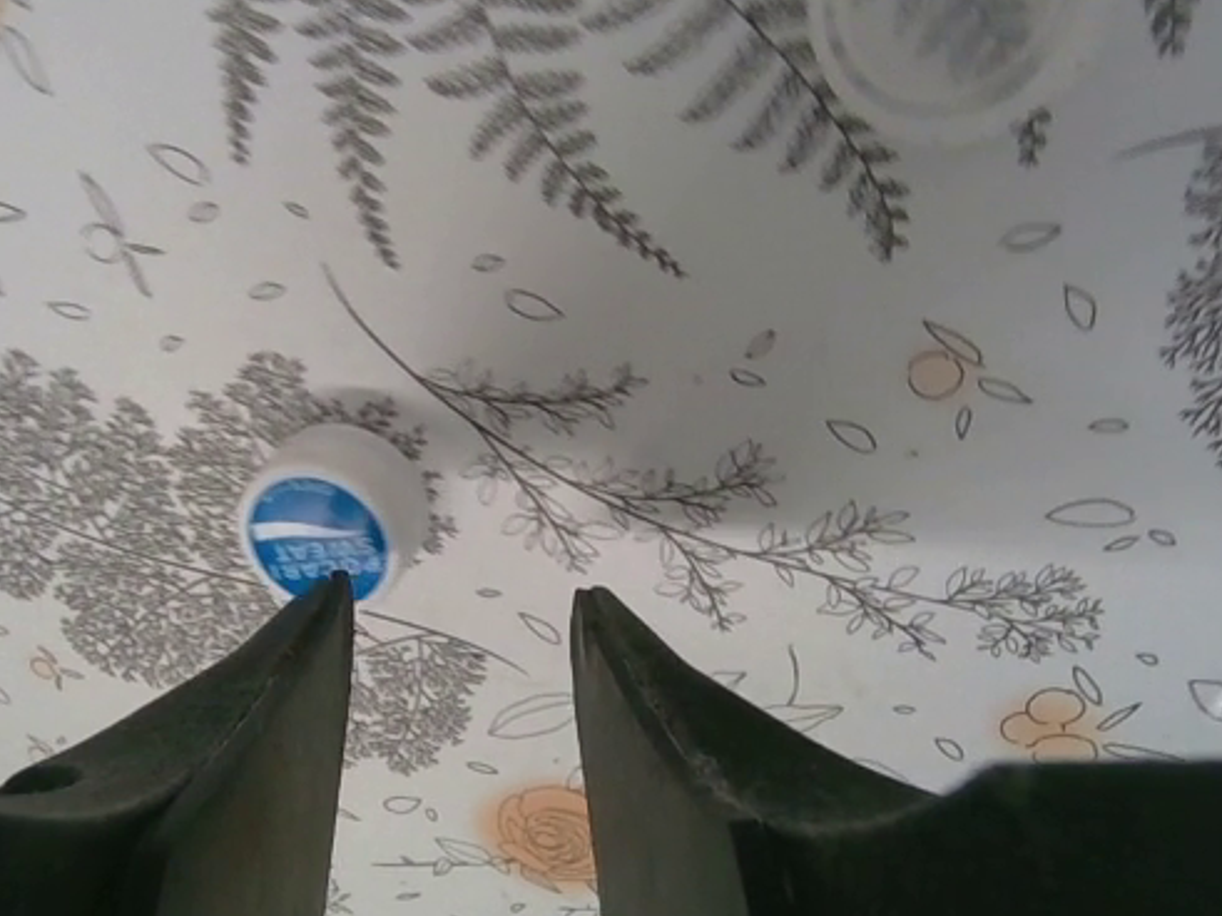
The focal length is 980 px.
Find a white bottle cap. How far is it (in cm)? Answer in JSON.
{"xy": [337, 504], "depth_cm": 15.6}
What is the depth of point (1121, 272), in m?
0.13
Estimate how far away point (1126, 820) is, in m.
0.03
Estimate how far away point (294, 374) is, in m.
0.16
